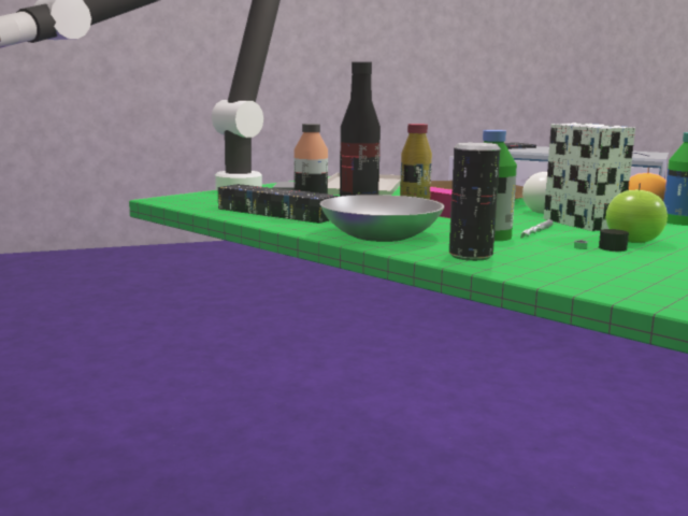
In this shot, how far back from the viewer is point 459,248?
33.80 inches

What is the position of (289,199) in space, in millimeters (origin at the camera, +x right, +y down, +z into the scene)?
(-81, -87, 1090)

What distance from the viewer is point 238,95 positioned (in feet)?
4.310

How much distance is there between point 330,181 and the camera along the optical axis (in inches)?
59.27

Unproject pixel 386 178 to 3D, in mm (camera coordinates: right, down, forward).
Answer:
(90, -168, 1556)

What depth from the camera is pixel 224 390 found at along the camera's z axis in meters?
2.160

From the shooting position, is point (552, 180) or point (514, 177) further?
point (552, 180)

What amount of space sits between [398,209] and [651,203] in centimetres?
33.5

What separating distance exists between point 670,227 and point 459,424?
3.384ft

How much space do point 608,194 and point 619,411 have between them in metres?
1.223

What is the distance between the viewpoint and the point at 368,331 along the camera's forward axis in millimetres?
2695

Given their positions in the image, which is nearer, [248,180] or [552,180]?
[552,180]

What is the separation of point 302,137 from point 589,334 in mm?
1863

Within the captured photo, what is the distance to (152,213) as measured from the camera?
47.59 inches

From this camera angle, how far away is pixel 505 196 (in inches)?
37.67

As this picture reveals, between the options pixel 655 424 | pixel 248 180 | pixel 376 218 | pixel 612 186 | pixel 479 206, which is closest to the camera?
pixel 479 206

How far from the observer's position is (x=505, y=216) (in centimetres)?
96.4
